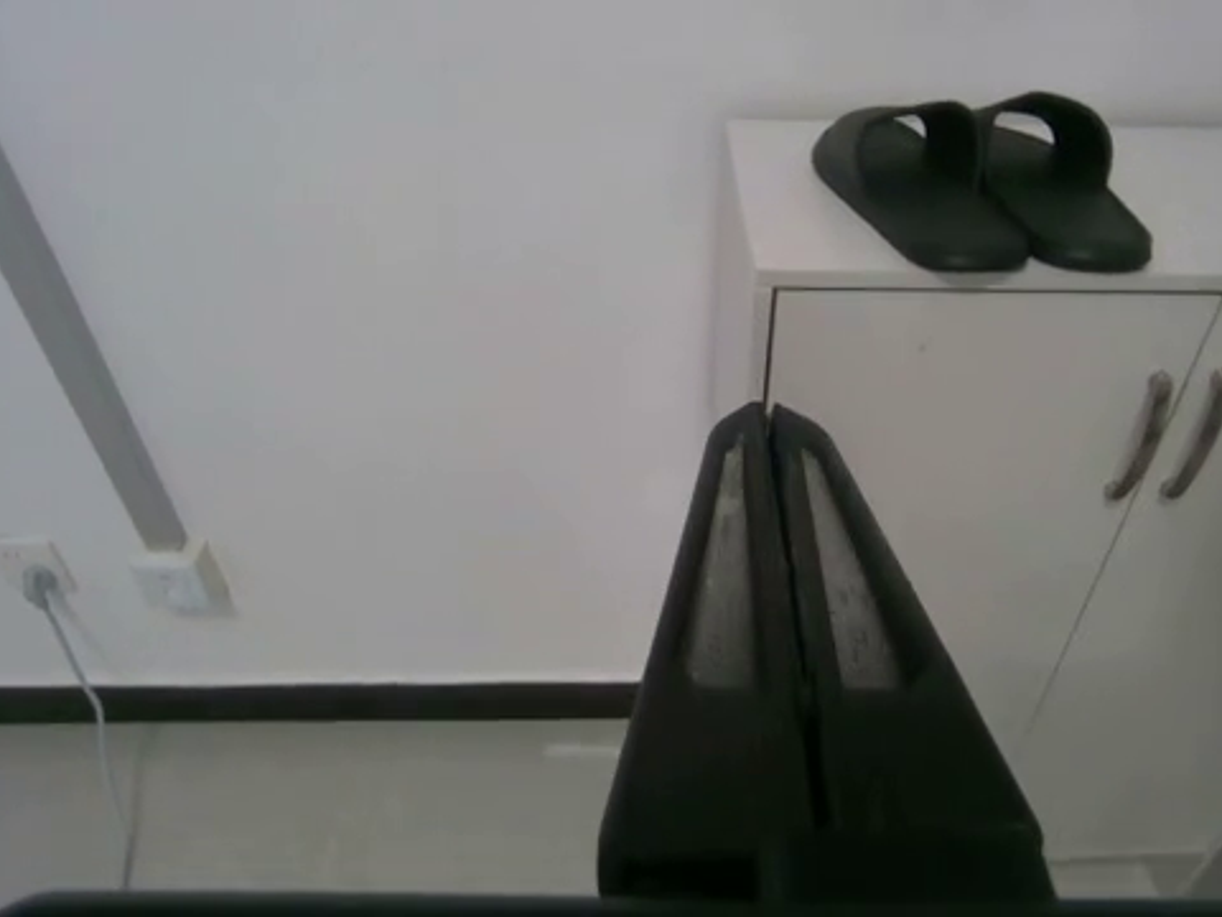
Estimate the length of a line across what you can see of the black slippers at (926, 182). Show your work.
Physical span ~ 15.2 cm
Endpoints: (826, 182), (1106, 182)
Span in pixels = 1106 - 826 = 280 px
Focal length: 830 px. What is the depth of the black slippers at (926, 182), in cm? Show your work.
Distance from the camera = focal length * physical span / span in pixels = 830 * 15.2 / 280 = 45.1 cm
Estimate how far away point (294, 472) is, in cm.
73.7
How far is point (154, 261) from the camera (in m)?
0.62
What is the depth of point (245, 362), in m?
0.67
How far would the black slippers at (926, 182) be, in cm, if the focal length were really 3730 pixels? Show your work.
Distance from the camera = focal length * physical span / span in pixels = 3730 * 15.2 / 280 = 202.5 cm
